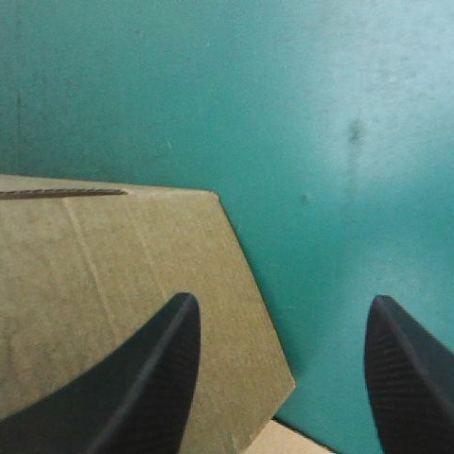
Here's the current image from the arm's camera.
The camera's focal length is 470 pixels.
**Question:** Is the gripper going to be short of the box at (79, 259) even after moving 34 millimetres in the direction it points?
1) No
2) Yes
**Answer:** 1

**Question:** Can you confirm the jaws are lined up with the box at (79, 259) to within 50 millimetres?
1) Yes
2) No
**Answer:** 2

